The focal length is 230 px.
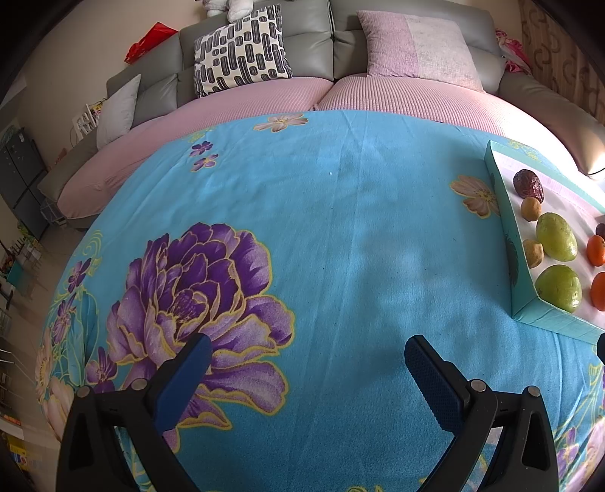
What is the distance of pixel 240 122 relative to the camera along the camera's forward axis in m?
0.35

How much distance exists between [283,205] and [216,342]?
0.428 ft

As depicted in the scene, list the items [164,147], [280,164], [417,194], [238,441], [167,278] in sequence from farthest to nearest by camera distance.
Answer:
[164,147] → [280,164] → [417,194] → [167,278] → [238,441]

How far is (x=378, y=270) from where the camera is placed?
15.1 cm

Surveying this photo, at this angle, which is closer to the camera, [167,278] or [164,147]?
[167,278]

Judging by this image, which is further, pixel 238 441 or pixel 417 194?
pixel 417 194

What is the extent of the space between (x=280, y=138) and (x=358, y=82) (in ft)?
1.44

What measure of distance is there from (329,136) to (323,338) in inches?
10.13

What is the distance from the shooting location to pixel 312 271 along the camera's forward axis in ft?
0.52

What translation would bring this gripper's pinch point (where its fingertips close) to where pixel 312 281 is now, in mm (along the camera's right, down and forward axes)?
(4, -25, 22)

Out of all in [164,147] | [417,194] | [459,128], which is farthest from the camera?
[164,147]

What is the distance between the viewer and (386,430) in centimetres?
9.3

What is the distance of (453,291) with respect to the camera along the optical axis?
0.13 m

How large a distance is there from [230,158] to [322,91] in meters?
0.54

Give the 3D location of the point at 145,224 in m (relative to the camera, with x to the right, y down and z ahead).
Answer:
(-0.188, -0.049, 0.221)

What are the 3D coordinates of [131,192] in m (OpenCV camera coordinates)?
(-0.281, -0.119, 0.279)

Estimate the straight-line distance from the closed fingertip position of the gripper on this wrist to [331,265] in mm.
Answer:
48

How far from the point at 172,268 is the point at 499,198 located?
1.034ft

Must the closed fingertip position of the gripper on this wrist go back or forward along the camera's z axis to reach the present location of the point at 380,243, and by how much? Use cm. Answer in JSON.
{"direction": "forward", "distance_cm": 3.3}

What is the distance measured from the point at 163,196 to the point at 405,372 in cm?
31.5

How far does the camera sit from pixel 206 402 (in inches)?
4.45

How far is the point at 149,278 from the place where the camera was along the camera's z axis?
173 millimetres

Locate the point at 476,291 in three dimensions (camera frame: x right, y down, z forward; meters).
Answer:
(0.118, 0.017, 0.129)

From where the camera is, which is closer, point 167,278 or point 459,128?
point 167,278

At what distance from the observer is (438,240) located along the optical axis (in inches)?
6.24

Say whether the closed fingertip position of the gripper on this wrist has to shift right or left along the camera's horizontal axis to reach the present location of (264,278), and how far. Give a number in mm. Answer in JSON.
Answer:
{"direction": "left", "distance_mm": 29}

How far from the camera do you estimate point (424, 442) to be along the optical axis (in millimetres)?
84
